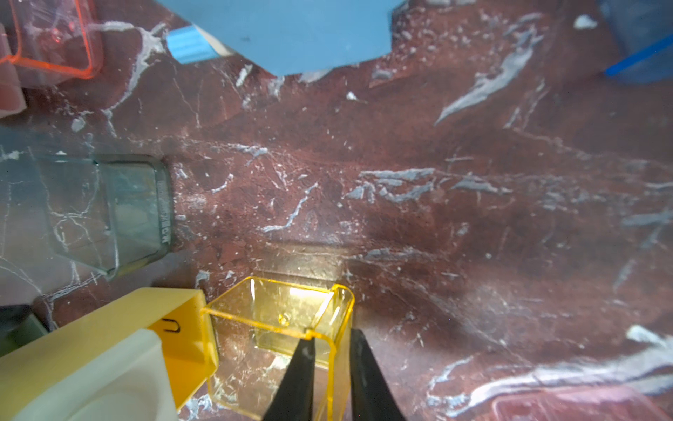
(1) Please tell me whether the spot at (92, 17) or the spot at (293, 370) is farther from the camera.
Options: the spot at (92, 17) | the spot at (293, 370)
Solution: the spot at (92, 17)
(2) Find the real distance, not the image one, between the spot at (293, 370) and the spot at (543, 211).
Options: 10.0 centimeters | 5.7 centimeters
Solution: 10.0 centimeters
(3) Give me the direct distance from the spot at (340, 225) to the spot at (340, 295).
Options: 0.7 centimeters | 1.5 centimeters | 6.5 centimeters | 3.1 centimeters
Solution: 3.1 centimeters
(4) Camera-to-spot at (340, 225) range?
Options: 6.5 centimeters | 17.7 centimeters | 4.0 centimeters | 10.8 centimeters
Solution: 10.8 centimeters
(5) How far off is the spot at (340, 295) from whoever took this picture?
Options: 11.0 centimeters | 5.6 centimeters
Solution: 11.0 centimeters
(6) i need the depth for the spot at (368, 142)
Options: 9.8 centimeters | 4.9 centimeters
Solution: 9.8 centimeters
(7) What is the distance between the spot at (367, 279) and the spot at (368, 142), measured point to point?
Options: 5.7 centimeters | 9.3 centimeters
Solution: 5.7 centimeters
